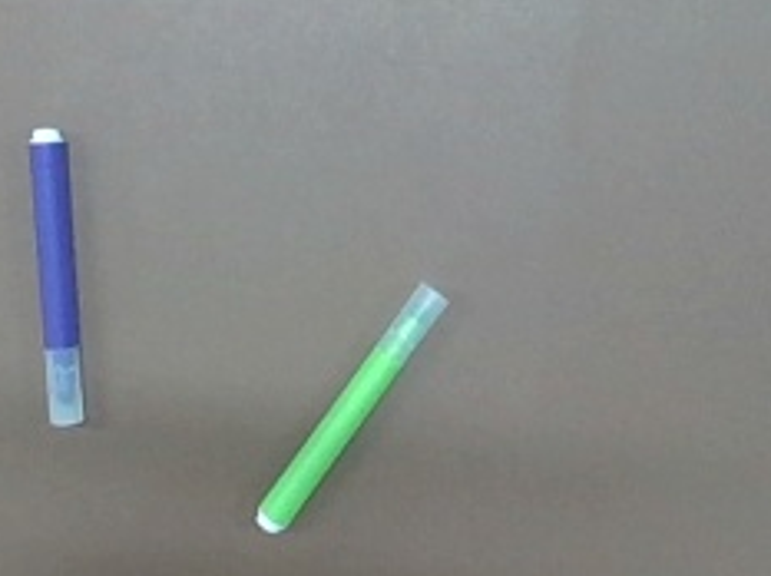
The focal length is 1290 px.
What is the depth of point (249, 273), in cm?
57.2
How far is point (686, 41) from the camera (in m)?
0.548
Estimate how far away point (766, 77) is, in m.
0.548
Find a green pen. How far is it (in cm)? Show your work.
Location: (352, 415)
Edge pixels: (263, 531), (435, 292)
Span in the image = √((435 − 263)² + (531 − 292)²) = 294 px
Physical span ≈ 13.1 cm
Distance from the camera = focal length × physical span ÷ span in the image = 1290 × 13.1 ÷ 294 = 57.5 cm
